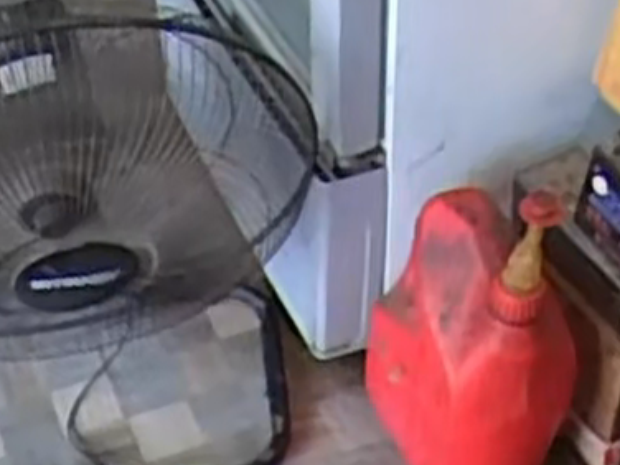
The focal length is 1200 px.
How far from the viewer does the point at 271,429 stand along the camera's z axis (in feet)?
4.31

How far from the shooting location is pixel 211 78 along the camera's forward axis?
1067 millimetres

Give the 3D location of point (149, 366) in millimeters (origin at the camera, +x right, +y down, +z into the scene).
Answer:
(-182, 152, 1353)

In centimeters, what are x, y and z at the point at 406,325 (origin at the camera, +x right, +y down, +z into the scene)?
(9.5, 9.2, 120.3)

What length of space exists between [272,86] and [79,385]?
0.46 meters

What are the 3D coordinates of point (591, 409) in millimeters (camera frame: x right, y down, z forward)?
(271, 171, 1196)

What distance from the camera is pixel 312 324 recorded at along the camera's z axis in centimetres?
131.3

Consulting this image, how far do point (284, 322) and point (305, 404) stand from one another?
0.10 metres

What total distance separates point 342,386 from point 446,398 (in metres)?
0.26

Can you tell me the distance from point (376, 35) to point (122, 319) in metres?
0.41

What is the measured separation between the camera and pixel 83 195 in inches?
41.61

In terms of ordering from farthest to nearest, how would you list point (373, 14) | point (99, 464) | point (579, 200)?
1. point (99, 464)
2. point (579, 200)
3. point (373, 14)

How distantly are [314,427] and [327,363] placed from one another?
7.7cm

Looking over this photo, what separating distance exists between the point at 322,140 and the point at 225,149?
9.2 cm

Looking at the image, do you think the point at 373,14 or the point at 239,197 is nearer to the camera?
the point at 373,14

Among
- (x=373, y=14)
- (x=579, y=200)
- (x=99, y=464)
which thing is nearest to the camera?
(x=373, y=14)

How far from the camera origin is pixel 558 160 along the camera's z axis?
1198 millimetres

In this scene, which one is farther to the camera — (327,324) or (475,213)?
(327,324)

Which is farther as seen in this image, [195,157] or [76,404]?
[76,404]

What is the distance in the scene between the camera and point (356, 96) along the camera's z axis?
3.558 ft

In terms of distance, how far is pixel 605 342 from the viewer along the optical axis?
3.698ft

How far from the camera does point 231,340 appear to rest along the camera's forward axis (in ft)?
4.67

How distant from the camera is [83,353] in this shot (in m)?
1.28
